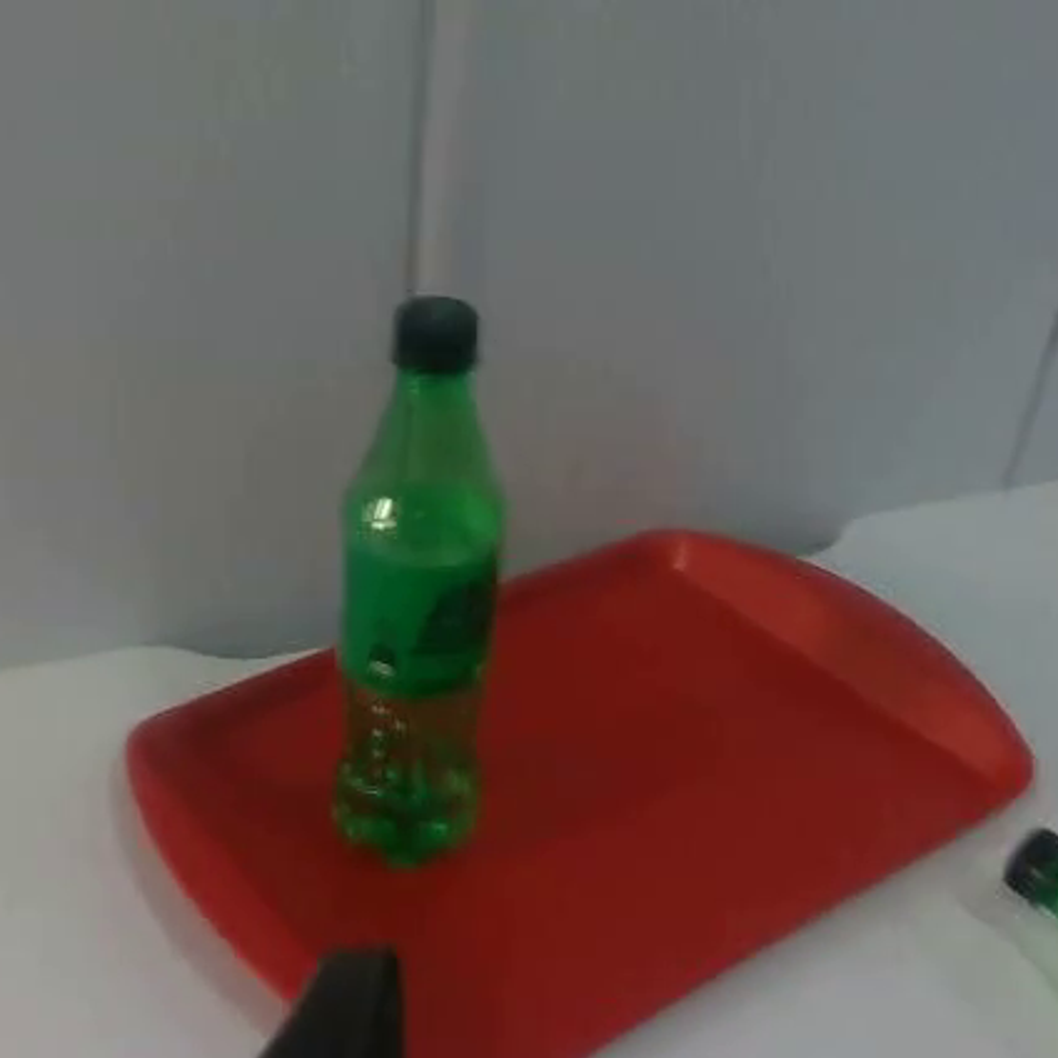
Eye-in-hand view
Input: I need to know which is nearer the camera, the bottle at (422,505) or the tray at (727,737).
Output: The bottle
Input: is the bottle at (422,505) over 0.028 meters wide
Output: Yes
